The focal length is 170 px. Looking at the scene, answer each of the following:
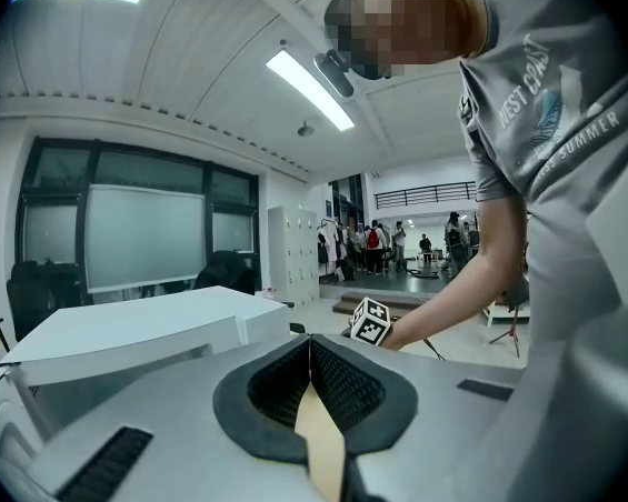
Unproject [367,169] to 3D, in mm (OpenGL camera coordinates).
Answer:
(1063, 1622, -3077)

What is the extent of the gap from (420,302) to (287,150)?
11.857 ft

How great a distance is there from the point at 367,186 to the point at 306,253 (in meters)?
4.378

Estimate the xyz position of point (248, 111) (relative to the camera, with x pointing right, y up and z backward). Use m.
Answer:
(-0.833, 1.812, -1.718)

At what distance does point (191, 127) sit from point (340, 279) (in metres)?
4.283

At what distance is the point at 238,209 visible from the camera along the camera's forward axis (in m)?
2.721

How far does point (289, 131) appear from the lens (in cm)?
225.4

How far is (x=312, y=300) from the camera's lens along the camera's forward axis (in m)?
3.302

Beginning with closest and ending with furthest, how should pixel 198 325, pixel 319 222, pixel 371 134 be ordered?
pixel 198 325
pixel 371 134
pixel 319 222

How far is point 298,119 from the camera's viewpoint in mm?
1996

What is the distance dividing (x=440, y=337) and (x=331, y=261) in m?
2.760

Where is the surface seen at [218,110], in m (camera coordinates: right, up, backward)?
(-1.195, 1.795, -1.580)

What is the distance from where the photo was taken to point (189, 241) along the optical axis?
7.059 ft

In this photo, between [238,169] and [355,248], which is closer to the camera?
[238,169]

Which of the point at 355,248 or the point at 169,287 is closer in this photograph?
the point at 169,287

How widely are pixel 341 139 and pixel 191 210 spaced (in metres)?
2.662

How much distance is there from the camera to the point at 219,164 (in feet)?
7.957

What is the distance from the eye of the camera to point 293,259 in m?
2.805

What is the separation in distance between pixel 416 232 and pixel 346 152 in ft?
17.440

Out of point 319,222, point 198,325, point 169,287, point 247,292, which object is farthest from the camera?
point 319,222

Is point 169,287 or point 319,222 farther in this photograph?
point 319,222

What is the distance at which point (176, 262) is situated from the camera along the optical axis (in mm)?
1992

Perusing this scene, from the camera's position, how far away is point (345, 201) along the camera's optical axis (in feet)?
17.935
